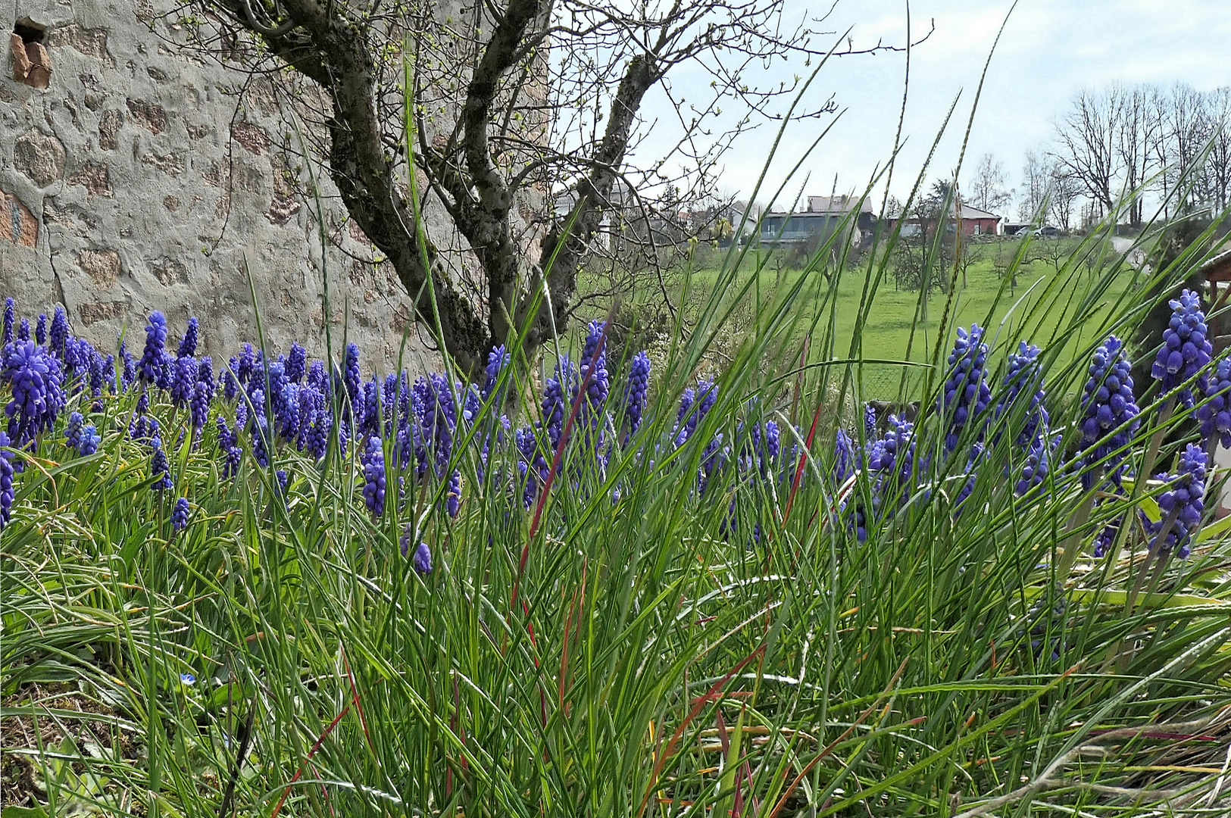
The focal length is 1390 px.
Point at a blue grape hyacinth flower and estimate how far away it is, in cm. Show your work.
Location: (1107, 409)
Edges: (1092, 486), (1114, 336)
Size in pixels = √((1114 - 1092)² + (486 - 336)²) = 152 px
Physical size ≈ 5.5 cm
Distance from the camera = focal length × physical size / size in pixels = 1390 × 5.5 / 152 = 50.3 cm
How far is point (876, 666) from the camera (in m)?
0.459
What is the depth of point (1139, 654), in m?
0.484
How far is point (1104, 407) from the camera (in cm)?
50.3
